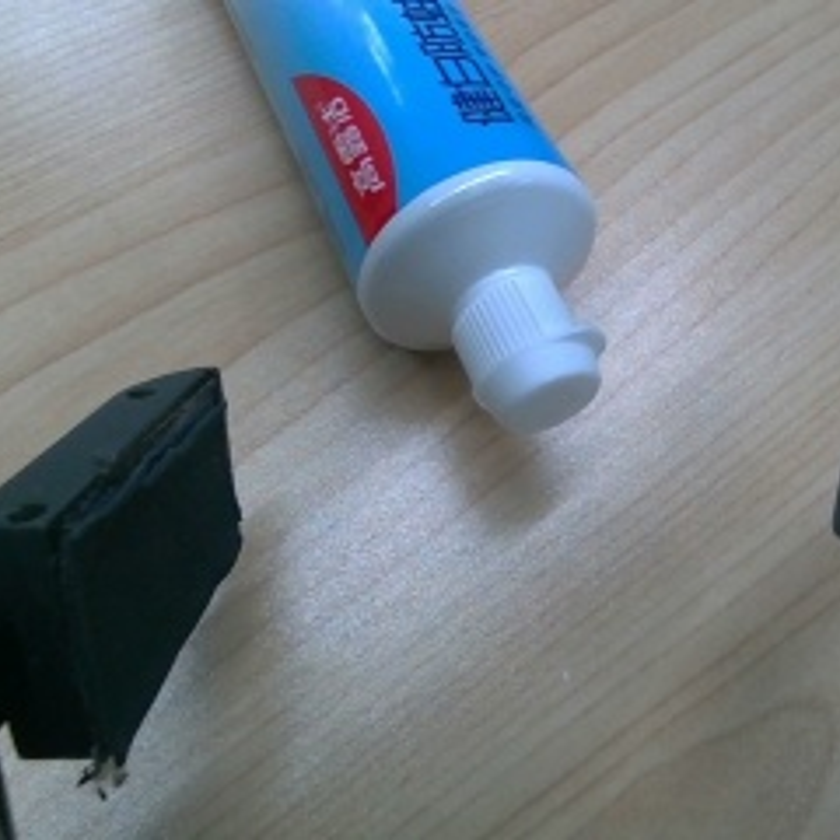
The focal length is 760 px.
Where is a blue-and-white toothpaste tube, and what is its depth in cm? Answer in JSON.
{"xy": [449, 194], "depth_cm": 10.0}
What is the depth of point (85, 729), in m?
0.07
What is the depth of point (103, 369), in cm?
12.4
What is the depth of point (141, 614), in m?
0.07
